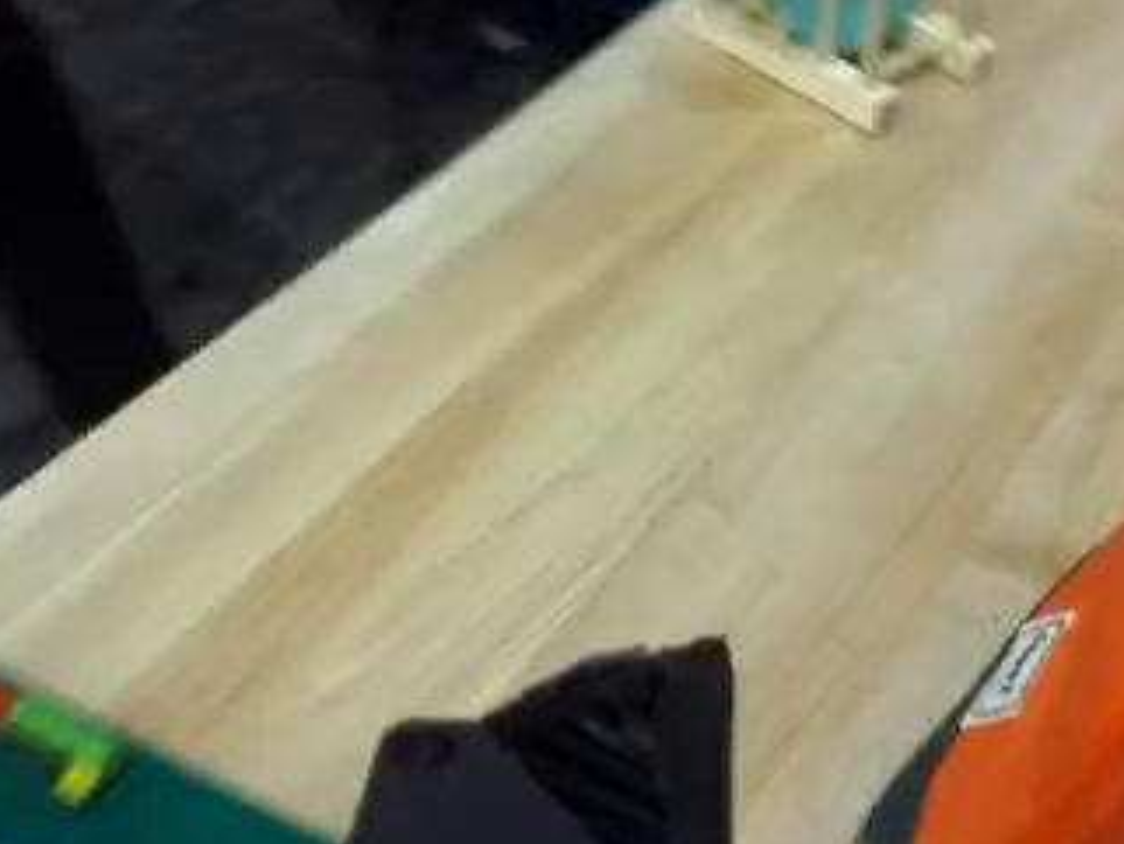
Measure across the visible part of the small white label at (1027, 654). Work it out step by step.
Real size ≈ 3.2 cm
Edges: (985, 724), (1052, 613)
Apparent size = √((1052 − 985)² + (724 − 613)²) = 130 px
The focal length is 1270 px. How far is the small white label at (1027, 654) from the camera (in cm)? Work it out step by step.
Distance = focal length × real size ÷ apparent size = 1270 × 3.2 ÷ 130 = 31.3 cm
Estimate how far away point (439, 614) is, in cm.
38.9
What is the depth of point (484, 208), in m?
0.516
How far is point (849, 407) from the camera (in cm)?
45.3
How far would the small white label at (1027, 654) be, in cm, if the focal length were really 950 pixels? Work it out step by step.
Distance = focal length × real size ÷ apparent size = 950 × 3.2 ÷ 130 = 23.4 cm
